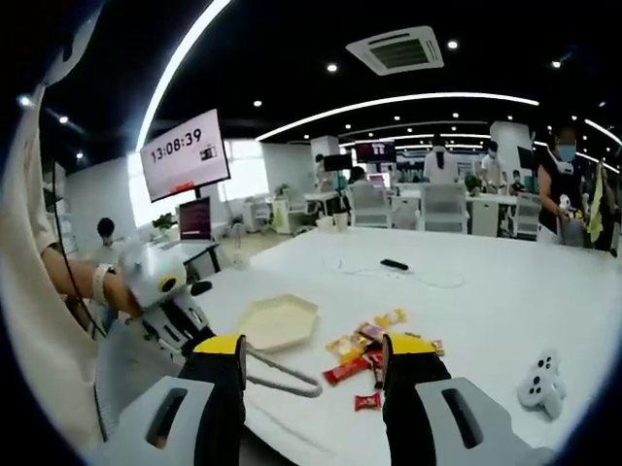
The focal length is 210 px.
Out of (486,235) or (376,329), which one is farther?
(486,235)

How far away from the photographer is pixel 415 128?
484.2 centimetres

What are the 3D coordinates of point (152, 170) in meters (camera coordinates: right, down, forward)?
(-0.902, -0.393, 0.829)

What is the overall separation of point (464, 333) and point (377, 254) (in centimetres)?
54.2

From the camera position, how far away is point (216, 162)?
805 mm

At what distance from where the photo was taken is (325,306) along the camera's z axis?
1.819 ft

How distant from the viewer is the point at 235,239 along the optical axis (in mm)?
4609

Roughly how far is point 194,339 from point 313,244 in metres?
0.929

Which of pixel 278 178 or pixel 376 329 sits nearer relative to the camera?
pixel 376 329

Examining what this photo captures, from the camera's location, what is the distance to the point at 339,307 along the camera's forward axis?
0.543 metres

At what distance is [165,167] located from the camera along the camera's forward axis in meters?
0.821

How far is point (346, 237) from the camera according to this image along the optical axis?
1.168m

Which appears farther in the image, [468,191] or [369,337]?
[468,191]

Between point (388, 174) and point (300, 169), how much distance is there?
4042 millimetres

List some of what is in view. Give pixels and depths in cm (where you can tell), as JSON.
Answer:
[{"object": "snacks", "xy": [364, 357], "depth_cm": 34.7}, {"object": "cable", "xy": [394, 264]}, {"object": "tray", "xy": [277, 320], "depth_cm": 50.5}]

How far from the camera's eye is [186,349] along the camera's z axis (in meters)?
0.187

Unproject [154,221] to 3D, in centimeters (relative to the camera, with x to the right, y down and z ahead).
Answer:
(-221.3, -26.4, 219.9)

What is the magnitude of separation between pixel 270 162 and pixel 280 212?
86.82 inches
